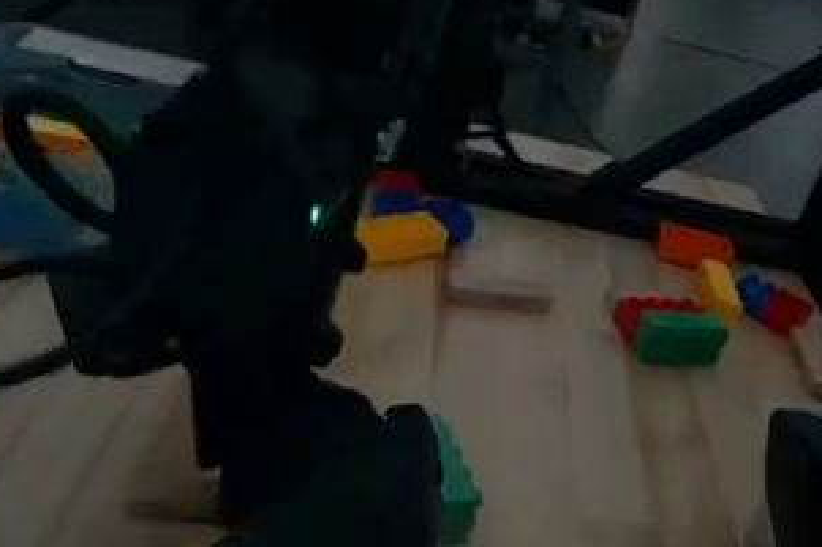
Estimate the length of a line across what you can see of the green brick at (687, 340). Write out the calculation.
True size ≈ 6.7 cm
Edges: (635, 340), (725, 340)
Apparent size = 725 - 635 = 90 px
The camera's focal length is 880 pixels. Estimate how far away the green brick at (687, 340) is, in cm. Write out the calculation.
Distance = focal length × true size / apparent size = 880 × 6.7 / 90 = 65.5 cm
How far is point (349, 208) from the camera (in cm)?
35.1
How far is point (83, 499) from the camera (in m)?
0.415
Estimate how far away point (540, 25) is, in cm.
361.2
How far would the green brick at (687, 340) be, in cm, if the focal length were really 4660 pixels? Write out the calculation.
Distance = focal length × true size / apparent size = 4660 × 6.7 / 90 = 346.9 cm
